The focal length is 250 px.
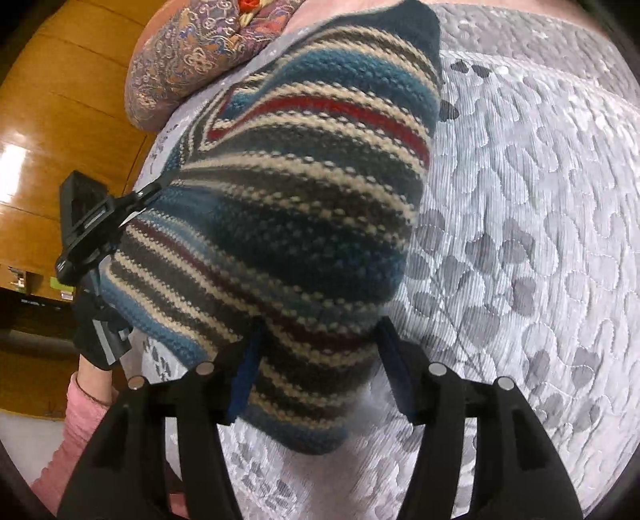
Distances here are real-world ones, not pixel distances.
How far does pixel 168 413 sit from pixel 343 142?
12.3 centimetres

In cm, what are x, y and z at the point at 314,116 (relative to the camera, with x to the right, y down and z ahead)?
(-0.3, -6.5, 9.5)

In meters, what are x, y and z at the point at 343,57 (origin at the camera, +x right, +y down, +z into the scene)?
(0.011, -0.103, 0.090)

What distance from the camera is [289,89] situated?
104mm

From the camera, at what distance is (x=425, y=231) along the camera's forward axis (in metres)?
0.136

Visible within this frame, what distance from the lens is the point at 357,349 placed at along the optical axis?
4.34 inches

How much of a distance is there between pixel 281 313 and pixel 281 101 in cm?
10.5

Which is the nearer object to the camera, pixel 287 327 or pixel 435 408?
pixel 435 408

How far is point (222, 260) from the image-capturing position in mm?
118

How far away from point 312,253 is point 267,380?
70 millimetres

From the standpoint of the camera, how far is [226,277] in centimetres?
11.9

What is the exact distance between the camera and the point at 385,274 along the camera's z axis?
10.2cm

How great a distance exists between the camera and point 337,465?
133mm

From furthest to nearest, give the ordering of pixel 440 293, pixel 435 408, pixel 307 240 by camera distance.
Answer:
pixel 440 293 → pixel 307 240 → pixel 435 408

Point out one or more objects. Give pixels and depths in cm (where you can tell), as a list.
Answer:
- garment [303,192]: 9.5 cm
- pink sleeve [80,431]
- bedspread [520,239]: 10.4 cm
- wooden wardrobe [48,119]

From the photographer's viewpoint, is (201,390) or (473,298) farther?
(473,298)

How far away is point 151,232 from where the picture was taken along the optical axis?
5.85 inches
